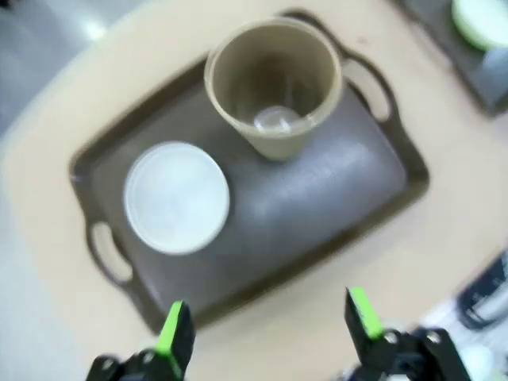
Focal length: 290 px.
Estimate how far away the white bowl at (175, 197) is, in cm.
33.2
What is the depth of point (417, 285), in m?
0.330
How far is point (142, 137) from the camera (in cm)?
33.0
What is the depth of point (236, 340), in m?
0.328
